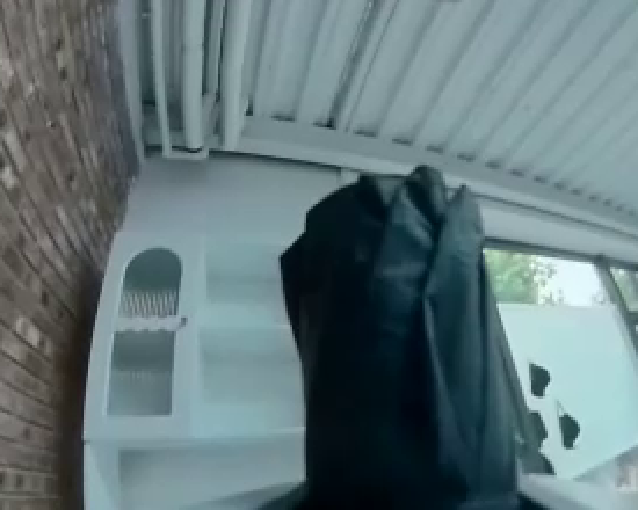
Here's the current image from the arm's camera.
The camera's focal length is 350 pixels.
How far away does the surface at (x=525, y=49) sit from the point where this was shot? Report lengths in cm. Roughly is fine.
153
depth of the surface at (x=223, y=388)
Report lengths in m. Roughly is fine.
1.14
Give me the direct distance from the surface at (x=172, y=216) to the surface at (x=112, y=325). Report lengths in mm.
752
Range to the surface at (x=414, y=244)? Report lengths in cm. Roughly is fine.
10
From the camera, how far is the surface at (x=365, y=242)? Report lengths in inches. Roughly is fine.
4
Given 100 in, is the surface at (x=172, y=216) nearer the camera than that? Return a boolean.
true
